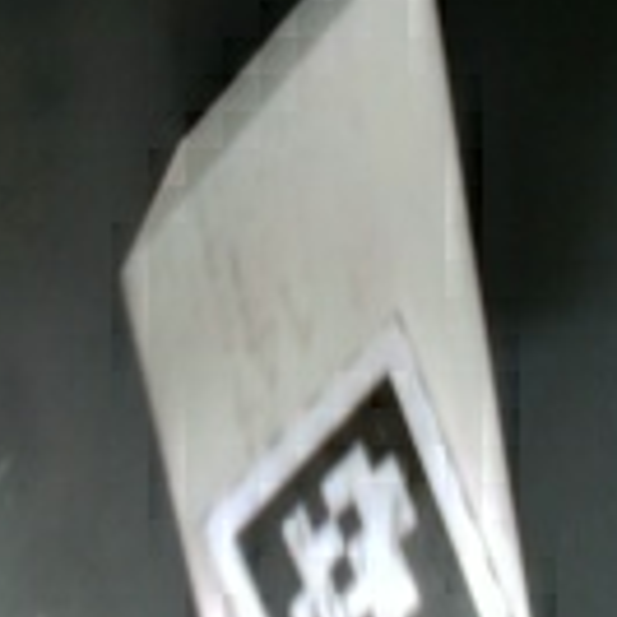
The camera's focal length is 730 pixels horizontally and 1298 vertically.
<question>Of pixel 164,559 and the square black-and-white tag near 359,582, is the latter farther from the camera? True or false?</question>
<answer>false</answer>
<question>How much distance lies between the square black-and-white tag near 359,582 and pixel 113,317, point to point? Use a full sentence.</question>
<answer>Between the square black-and-white tag near 359,582 and pixel 113,317, the distance is 0.047 m.</answer>
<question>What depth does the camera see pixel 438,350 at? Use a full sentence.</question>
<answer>Measured from the camera, pixel 438,350 is 0.075 m away.</answer>
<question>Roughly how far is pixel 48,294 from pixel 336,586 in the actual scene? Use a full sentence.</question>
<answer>Pixel 48,294 and pixel 336,586 are 0.053 m apart.</answer>
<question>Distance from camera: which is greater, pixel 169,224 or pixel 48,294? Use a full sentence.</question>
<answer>As for pixel 169,224 and pixel 48,294, the farther away is pixel 48,294.</answer>
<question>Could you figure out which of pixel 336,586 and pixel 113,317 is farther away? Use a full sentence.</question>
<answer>Between pixel 113,317 and pixel 336,586, the one that lies farther from the camera is pixel 113,317.</answer>
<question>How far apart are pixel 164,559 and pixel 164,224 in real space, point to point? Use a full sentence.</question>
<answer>In the real scene, pixel 164,559 and pixel 164,224 are separated by 0.049 m, point to point.</answer>
